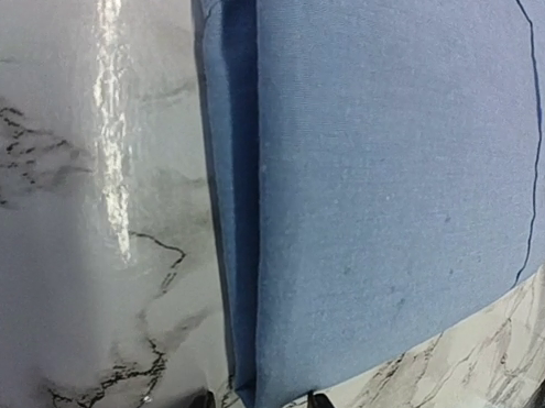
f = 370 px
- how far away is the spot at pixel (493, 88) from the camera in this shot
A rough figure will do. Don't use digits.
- Thirteen centimetres.
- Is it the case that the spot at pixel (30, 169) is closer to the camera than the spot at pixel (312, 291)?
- Yes.
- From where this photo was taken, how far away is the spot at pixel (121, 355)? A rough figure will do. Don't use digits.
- Eight centimetres.
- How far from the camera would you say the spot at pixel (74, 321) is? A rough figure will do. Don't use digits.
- Seven centimetres.
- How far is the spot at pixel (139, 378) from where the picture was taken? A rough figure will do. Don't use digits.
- Eight centimetres.
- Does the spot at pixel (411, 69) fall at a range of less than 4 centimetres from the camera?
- No.
